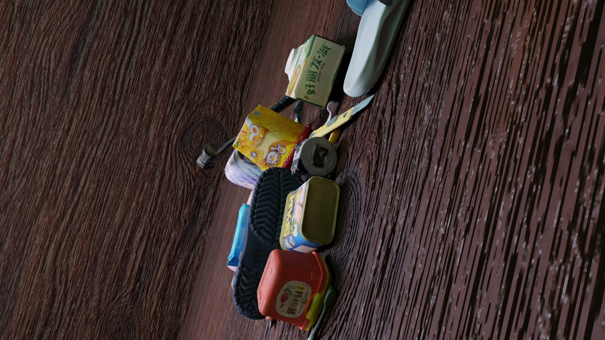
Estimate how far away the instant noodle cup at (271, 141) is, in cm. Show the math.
Opposite edges: (287, 117), (252, 162)
Physical size ≈ 10.8 cm
Size in the image = √((287 - 252)² + (162 - 117)²) = 57 px
Focal length ≈ 430 px
Distance from the camera = focal length × physical size / size in the image = 430 × 10.8 / 57 = 81.5 cm
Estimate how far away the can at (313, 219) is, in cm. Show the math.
Opposite edges: (309, 178), (309, 252)
Physical size ≈ 10.8 cm
Size in the image = 252 - 178 = 74 px
Distance from the camera = focal length × physical size / size in the image = 430 × 10.8 / 74 = 62.8 cm
